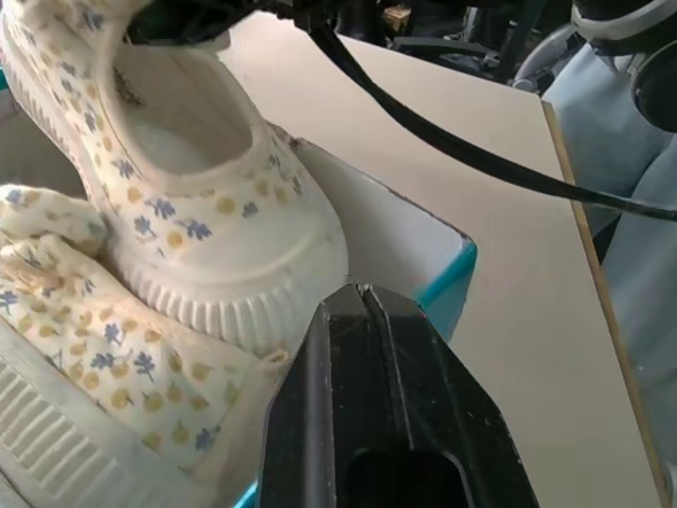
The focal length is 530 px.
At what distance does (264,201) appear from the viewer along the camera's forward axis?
0.553 ft

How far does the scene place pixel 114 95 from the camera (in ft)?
0.520

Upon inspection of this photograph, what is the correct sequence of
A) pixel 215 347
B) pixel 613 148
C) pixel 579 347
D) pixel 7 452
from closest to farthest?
pixel 7 452 < pixel 215 347 < pixel 579 347 < pixel 613 148

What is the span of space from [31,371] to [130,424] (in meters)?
0.031

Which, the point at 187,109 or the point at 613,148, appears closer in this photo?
the point at 187,109

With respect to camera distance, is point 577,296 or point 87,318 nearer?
point 87,318

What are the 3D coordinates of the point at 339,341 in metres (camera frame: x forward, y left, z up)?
(0.069, 0.000, -0.011)

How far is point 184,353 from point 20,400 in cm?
4.3

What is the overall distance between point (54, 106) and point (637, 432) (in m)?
0.308

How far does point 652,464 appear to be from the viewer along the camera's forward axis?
0.266 metres

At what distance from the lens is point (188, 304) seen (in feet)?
0.526

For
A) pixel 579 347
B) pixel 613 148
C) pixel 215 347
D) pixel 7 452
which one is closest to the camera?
pixel 7 452

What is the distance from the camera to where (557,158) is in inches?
21.65

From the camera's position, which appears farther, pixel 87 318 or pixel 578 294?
pixel 578 294

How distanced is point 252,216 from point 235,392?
5.3 cm

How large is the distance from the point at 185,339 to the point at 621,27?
0.254 meters

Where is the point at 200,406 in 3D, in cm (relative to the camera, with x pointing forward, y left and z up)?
(14.4, 3.8, -4.2)

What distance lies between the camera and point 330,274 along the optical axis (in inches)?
7.12

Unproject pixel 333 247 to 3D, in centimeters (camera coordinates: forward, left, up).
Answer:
(18.6, 0.2, 0.2)

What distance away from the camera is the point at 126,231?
166mm

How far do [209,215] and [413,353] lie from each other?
0.349 feet

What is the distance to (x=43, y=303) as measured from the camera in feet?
0.494

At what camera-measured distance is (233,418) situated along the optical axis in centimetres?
15.0
